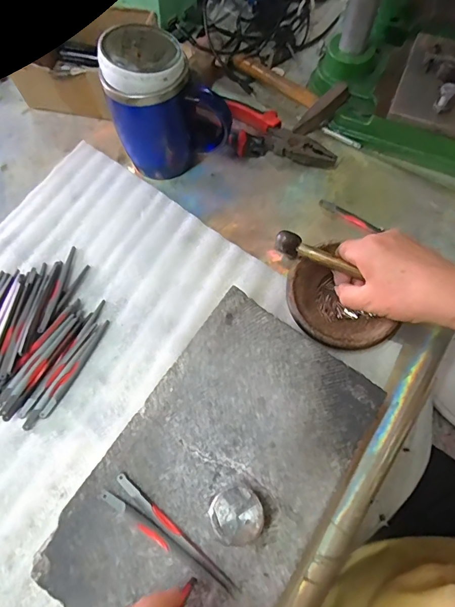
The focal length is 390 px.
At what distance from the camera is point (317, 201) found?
0.441 m

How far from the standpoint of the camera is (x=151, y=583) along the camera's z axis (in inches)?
9.99

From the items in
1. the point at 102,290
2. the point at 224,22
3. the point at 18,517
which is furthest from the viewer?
the point at 224,22

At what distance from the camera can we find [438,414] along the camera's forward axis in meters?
0.851

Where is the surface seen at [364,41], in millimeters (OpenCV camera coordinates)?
(161, -308, 457)

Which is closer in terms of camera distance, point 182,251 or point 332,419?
point 332,419

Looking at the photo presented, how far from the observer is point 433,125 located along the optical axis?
0.438 meters

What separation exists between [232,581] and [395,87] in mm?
526

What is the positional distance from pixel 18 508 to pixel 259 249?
12.81 inches

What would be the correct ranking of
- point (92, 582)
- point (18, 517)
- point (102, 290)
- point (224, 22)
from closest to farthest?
1. point (92, 582)
2. point (18, 517)
3. point (102, 290)
4. point (224, 22)

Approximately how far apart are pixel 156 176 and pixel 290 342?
0.280 metres

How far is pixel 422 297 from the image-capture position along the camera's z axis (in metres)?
0.296

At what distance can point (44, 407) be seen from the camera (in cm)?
35.1

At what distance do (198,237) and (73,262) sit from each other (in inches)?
5.35

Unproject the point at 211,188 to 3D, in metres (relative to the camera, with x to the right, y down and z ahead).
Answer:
(-0.019, -0.135, 0.455)

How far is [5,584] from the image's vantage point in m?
0.300

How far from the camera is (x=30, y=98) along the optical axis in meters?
0.498

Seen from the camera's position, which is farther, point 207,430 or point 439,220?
point 439,220

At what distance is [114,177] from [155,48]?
147 mm

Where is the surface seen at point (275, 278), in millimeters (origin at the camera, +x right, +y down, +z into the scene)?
(50, -26, 403)

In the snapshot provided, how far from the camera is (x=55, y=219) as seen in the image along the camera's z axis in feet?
1.432

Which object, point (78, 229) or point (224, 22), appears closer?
point (78, 229)

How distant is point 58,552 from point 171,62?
406 millimetres
